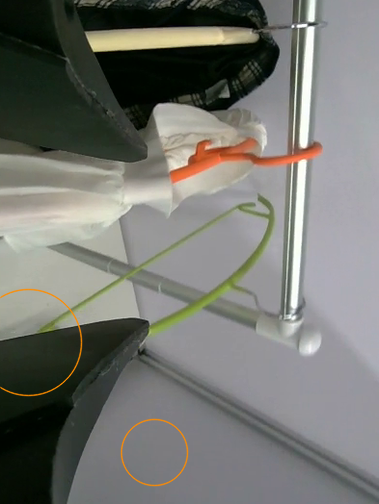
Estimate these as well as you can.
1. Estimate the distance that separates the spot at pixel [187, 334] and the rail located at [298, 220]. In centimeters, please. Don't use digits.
sixty-six centimetres
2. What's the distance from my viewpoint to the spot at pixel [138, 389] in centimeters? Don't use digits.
one hundred four centimetres
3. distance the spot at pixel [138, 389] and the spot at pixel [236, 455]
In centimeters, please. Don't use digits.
thirty-two centimetres
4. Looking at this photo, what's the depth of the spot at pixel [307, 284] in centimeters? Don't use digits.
sixty-four centimetres
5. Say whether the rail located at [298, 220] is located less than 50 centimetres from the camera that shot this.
yes
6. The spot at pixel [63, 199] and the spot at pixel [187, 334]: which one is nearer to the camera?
the spot at pixel [63, 199]
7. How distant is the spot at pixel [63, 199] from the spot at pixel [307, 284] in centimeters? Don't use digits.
forty-nine centimetres
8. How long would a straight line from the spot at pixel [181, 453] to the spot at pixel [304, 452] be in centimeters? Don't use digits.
twenty-eight centimetres
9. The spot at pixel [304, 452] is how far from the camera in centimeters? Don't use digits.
eighty-two centimetres
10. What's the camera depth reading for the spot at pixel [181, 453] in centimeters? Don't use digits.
eighty-seven centimetres
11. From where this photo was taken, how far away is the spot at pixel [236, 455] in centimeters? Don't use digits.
eighty-five centimetres
